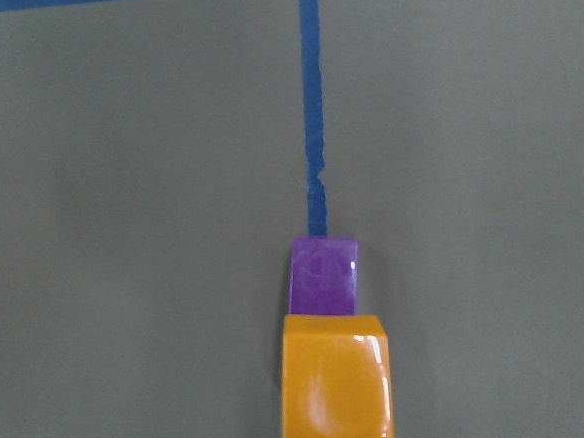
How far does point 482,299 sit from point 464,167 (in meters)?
0.068

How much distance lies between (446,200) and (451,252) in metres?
0.027

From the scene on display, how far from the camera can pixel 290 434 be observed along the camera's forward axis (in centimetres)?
13.9

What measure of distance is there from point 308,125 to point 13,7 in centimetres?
17.5

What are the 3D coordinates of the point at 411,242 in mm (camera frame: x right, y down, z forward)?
(61, 12, 237)

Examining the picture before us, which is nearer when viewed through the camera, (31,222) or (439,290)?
(439,290)

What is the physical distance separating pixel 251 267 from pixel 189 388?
0.246 ft

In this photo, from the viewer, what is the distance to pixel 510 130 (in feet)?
0.753

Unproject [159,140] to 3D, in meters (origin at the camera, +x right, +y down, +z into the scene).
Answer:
(-0.071, -0.042, 0.249)

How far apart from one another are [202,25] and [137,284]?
14.2 centimetres

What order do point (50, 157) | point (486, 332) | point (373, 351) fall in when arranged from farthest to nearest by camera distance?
point (50, 157)
point (486, 332)
point (373, 351)

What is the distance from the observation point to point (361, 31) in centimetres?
23.5

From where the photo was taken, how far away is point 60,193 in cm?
25.5

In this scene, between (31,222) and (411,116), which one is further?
(31,222)

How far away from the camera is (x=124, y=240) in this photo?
0.252 meters

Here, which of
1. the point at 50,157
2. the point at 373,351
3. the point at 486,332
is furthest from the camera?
the point at 50,157

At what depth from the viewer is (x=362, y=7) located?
0.235 meters

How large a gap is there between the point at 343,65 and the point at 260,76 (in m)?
0.043

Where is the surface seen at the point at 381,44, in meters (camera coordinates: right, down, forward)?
(0.045, -0.088, 0.235)

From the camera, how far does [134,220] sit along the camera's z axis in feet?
0.825

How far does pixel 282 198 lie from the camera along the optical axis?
9.55 inches

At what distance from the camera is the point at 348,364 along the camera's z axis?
14.4cm
